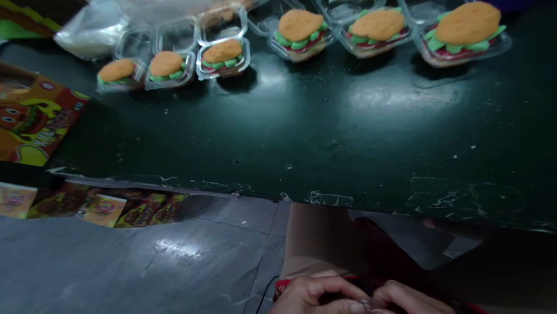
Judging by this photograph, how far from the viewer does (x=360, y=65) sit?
279 millimetres

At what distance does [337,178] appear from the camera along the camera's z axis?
21.0cm

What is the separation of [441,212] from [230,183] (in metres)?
0.25

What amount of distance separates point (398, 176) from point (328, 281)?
170 mm

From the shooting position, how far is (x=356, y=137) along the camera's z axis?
0.742 ft

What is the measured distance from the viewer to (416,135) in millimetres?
207

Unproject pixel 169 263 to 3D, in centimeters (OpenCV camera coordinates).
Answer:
(-63.4, 81.7, 98.4)

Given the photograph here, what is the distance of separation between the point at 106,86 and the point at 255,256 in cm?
98.8

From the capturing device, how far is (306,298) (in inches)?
5.91

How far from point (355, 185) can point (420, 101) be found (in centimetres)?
16.0

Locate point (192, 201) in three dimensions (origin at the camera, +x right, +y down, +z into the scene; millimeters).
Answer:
(-544, 378, 1146)

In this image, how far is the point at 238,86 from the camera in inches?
13.76

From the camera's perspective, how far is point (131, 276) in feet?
3.31

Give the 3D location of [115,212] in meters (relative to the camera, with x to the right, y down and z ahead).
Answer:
(-0.745, 0.346, 0.843)

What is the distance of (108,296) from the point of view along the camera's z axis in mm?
1003

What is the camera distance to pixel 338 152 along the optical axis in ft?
0.74
